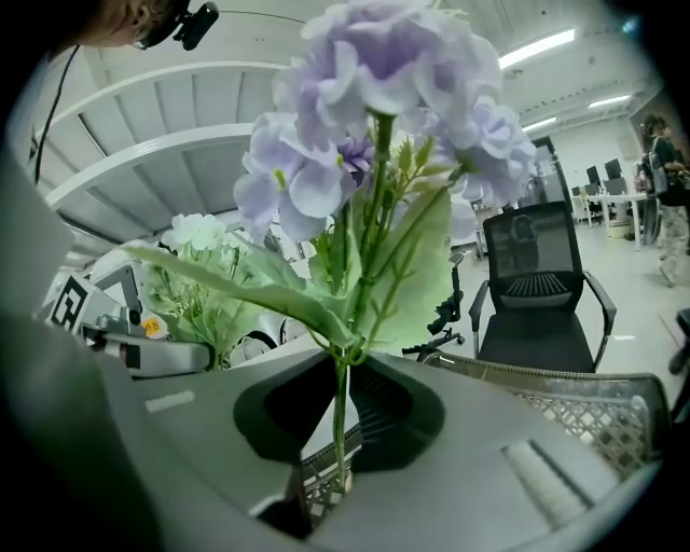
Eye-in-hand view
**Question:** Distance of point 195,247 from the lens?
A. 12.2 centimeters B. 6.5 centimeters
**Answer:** A

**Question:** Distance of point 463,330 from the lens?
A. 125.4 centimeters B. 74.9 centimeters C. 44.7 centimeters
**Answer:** A

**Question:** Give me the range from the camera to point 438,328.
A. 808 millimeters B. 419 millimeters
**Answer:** A

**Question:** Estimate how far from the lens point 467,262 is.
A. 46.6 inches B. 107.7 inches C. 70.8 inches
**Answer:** B

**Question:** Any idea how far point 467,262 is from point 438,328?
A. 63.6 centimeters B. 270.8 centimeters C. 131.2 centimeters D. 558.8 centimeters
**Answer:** B

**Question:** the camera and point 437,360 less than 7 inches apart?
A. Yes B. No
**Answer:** B

